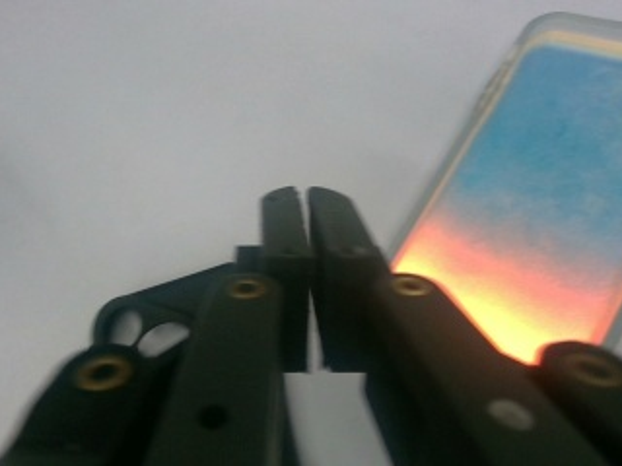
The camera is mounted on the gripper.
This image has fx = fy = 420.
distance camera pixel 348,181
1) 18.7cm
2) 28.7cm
1)
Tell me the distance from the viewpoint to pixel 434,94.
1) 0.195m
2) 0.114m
1)
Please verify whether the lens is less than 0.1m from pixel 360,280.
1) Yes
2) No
1)
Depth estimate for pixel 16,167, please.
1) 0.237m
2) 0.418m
1)
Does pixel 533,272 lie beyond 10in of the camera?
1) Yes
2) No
2)
